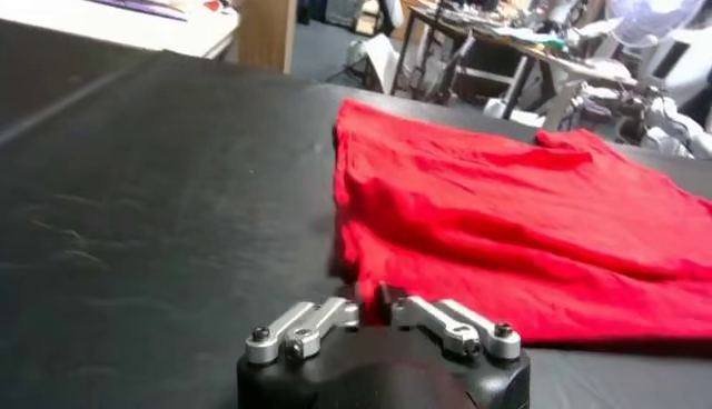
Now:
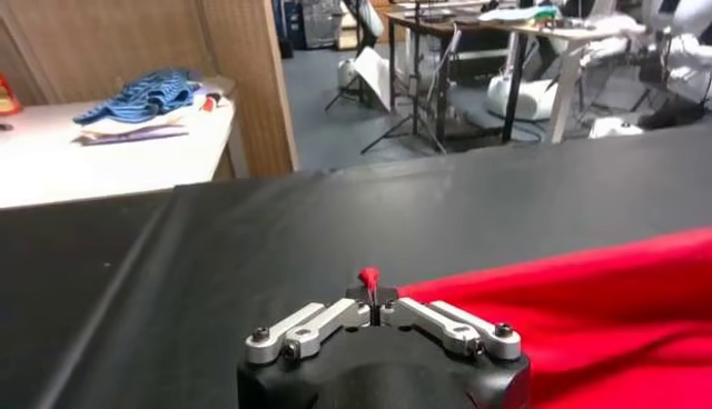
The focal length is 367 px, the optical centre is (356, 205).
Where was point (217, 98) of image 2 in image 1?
[224, 4]
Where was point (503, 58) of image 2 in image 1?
[506, 85]
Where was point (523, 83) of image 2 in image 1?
[517, 110]
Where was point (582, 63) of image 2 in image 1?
[574, 103]
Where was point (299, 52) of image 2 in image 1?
[316, 23]
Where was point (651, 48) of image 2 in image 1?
[636, 100]
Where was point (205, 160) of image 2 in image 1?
[197, 46]
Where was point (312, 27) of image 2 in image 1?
[334, 1]
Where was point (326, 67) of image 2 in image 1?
[338, 43]
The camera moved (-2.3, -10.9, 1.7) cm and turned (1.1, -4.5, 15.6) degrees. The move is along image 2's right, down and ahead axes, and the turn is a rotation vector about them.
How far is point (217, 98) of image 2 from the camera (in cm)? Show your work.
In image 1: (224, 4)
Lens distortion: small
With the camera's turn undone = (224, 4) rotated by (-1.1, 4.5, -15.6) degrees = (211, 56)
Parallax in y = 56 - 98 = -42 px
Pixels from centre = 56 - 205 = -149 px
Depth = (focal length * move down - pixels from centre * move ahead) / parallax = (367 * (-10.9) - (-149) * 1.7) / (-42) = (-4000.3 - (-253.3)) / (-42) = -3747 / (-42) = 89.2 cm
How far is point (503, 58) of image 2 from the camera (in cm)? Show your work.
In image 1: (506, 85)
Lens distortion: small
With the camera's turn undone = (506, 85) rotated by (-1.1, 4.5, -15.6) degrees = (501, 48)
Parallax in y = 48 - 58 = -10 px
Pixels from centre = 48 - 205 = -157 px
Depth = (focal length * move down - pixels from centre * move ahead) / parallax = (367 * (-10.9) - (-157) * 1.7) / (-10) = (-4000.3 - (-266.9)) / (-10) = -3733.4 / (-10) = 373.3 cm
